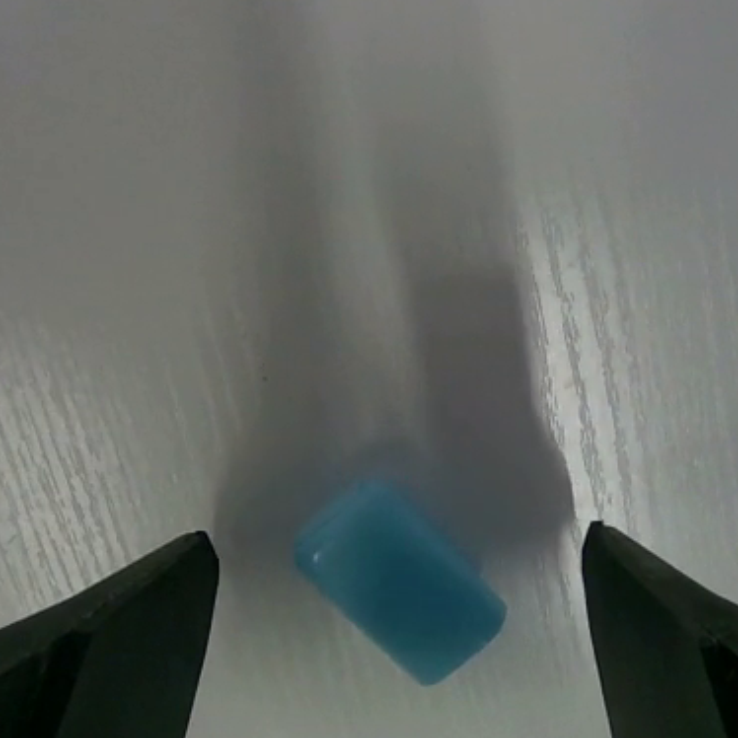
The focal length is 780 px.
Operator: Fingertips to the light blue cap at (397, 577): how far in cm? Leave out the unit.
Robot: 0.7
